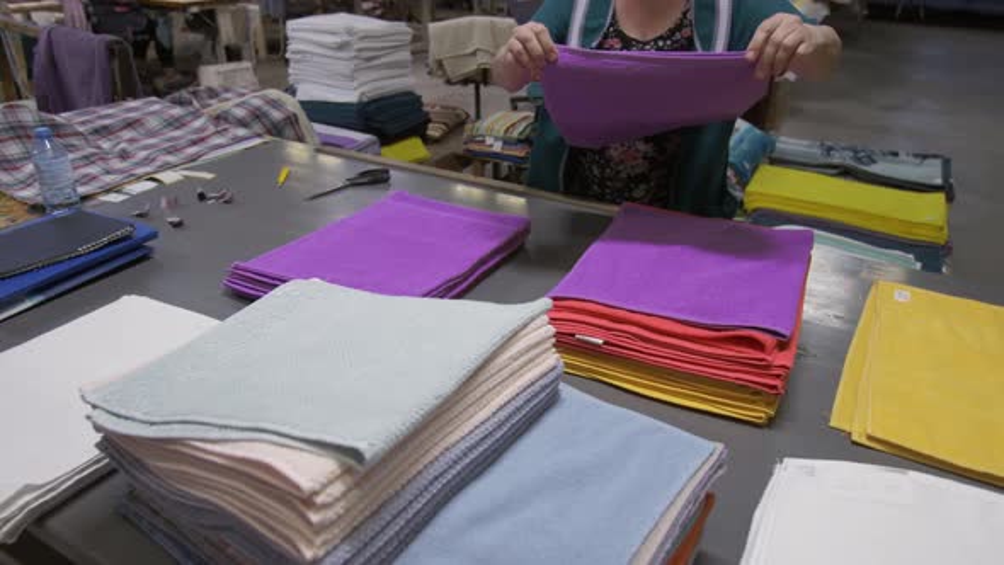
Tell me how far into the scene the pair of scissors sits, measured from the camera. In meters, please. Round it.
About 1.9 meters from the camera.
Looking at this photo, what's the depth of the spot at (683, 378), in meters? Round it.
Around 1.3 meters.
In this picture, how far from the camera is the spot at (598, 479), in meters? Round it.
I'd estimate 1.0 meters.
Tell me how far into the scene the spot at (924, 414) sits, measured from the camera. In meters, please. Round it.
Estimated at 1.2 meters.
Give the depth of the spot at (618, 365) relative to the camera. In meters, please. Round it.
Roughly 1.3 meters.
